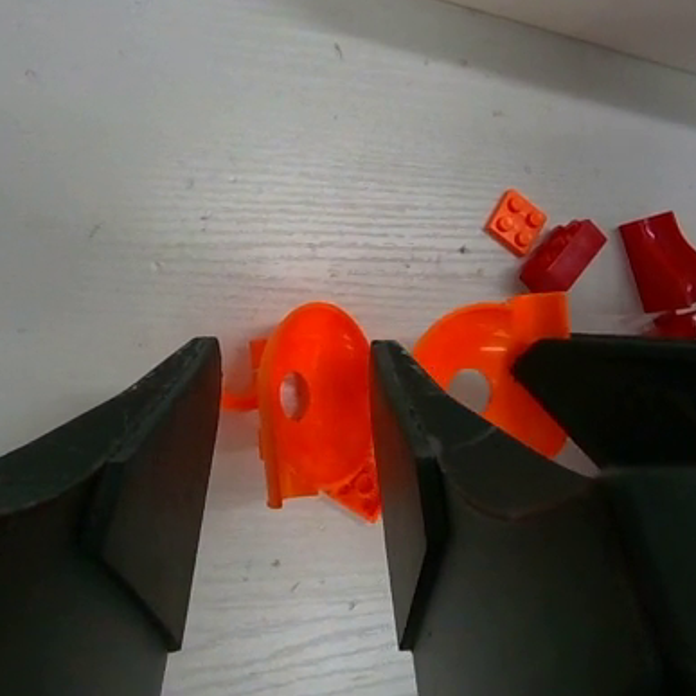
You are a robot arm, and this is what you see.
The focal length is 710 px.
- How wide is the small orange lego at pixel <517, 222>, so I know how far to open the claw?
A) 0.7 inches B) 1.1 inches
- A)
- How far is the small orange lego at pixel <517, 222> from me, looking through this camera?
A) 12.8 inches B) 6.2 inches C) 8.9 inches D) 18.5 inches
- C)
